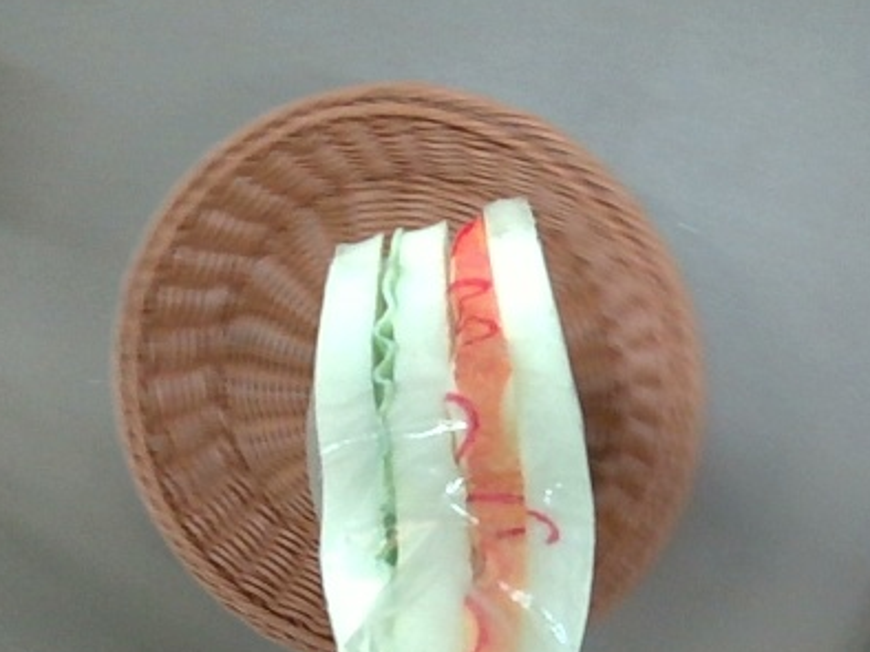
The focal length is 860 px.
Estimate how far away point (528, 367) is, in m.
0.16
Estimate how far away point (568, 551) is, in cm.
14.1
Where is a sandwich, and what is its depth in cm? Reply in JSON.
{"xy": [449, 547], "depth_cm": 13.8}
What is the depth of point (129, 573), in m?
0.52
